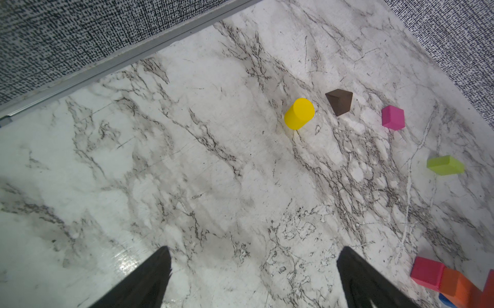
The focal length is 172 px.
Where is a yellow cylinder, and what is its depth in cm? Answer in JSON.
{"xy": [299, 113], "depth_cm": 21.6}
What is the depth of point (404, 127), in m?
0.281
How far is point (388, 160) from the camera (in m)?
0.274
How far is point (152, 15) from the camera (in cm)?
25.5
